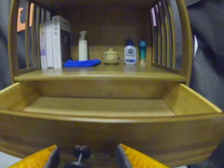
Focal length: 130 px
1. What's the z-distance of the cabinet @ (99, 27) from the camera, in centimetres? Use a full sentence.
Along the camera's viewing axis, the cabinet @ (99, 27) is 63 centimetres out.
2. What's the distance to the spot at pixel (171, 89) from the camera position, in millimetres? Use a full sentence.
Looking through the camera, the spot at pixel (171, 89) is about 396 millimetres away.
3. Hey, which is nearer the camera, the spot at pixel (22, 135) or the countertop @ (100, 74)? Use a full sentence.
Between the spot at pixel (22, 135) and the countertop @ (100, 74), the one that comes first in depth is the spot at pixel (22, 135).
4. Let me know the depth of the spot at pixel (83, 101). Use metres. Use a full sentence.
Relative to the camera, the spot at pixel (83, 101) sits at a depth of 0.44 metres.
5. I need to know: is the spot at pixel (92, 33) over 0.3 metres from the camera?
Yes
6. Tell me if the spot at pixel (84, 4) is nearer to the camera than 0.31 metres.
No
